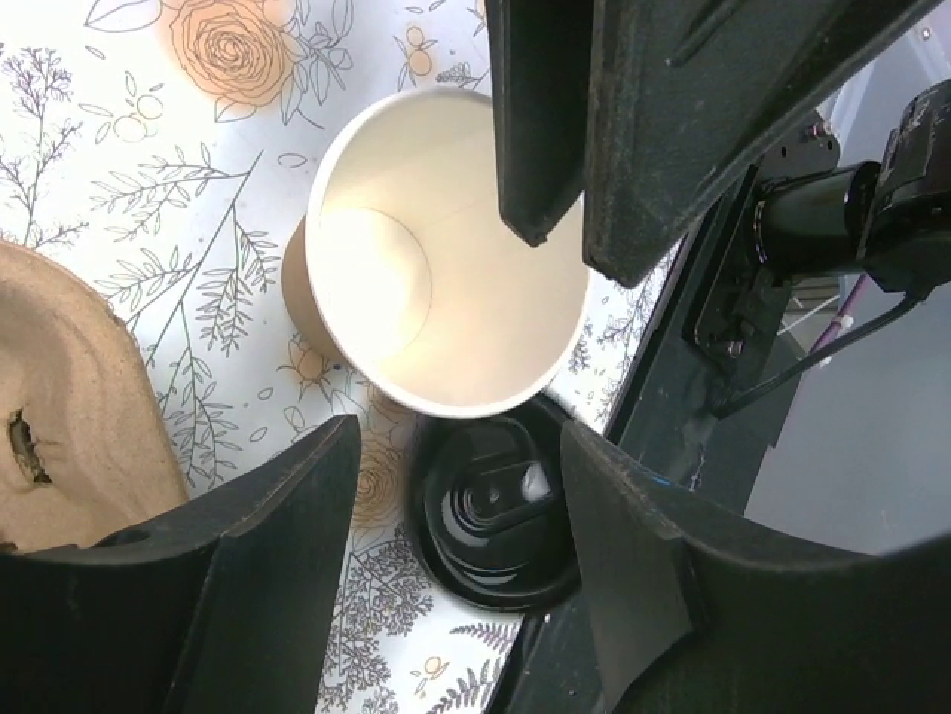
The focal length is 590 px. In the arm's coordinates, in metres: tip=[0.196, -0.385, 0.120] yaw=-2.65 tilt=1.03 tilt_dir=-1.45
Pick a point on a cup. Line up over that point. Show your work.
Cup: at (410, 283)
Going straight down, the gripper lands at: (449, 431)
Offset right in the image ~ 0.030 m, ignoring height (the point only appears left of the landing spot because of the viewpoint)
Offset up in the image ~ 0.056 m
Image right, in the arm's axes = (cos(yaw), sin(yaw)) = (cos(-2.65), sin(-2.65)) = (-0.882, -0.472)
Image up, in the arm's axes = (-sin(yaw), cos(yaw)) = (0.472, -0.882)
Move = offset right * image right + offset up * image up = 0.030 * (-0.882, -0.472) + 0.056 * (0.472, -0.882) = (0.000, -0.064) m
Target = tip + move = (0.196, -0.385) + (0.000, -0.064) = (0.196, -0.449) m
Length of the move = sqrt(0.000**2 + (-0.064)**2) = 0.064 m
Lined up before the move (within 0.02 m)? 0.064 >= 0.02, so no
